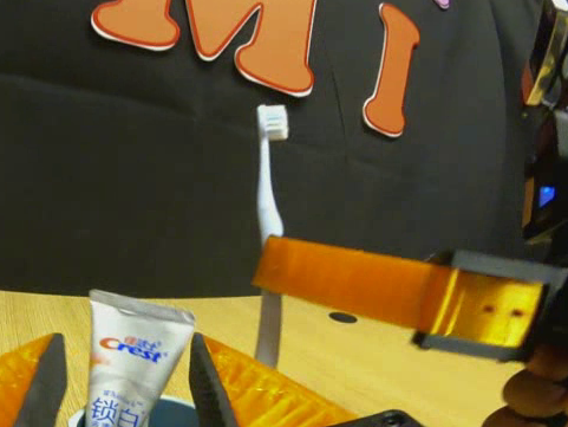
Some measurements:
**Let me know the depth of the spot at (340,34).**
28 inches

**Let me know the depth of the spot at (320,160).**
29 inches

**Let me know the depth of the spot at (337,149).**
30 inches

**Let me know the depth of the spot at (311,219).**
30 inches

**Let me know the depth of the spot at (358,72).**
29 inches

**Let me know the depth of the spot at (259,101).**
25 inches

